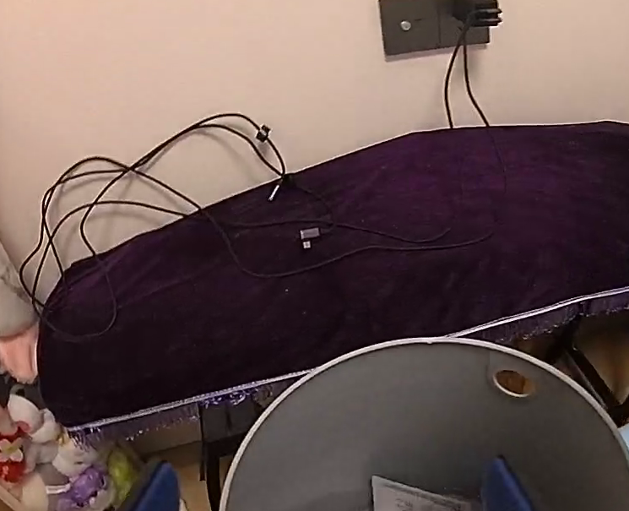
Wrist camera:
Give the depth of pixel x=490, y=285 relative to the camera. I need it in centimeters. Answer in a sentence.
The distance between the lens and pixel x=490, y=285 is 60 cm.

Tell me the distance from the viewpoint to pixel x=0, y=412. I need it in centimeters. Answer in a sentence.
Along the camera's viewing axis, pixel x=0, y=412 is 59 cm out.

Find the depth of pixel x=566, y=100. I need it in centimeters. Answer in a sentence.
In this image, the depth of pixel x=566, y=100 is roughly 80 cm.

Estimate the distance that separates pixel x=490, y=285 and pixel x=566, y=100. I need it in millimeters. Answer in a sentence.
The distance from pixel x=490, y=285 to pixel x=566, y=100 is 431 mm.

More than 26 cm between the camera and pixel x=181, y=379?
Yes

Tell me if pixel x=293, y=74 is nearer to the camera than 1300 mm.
Yes

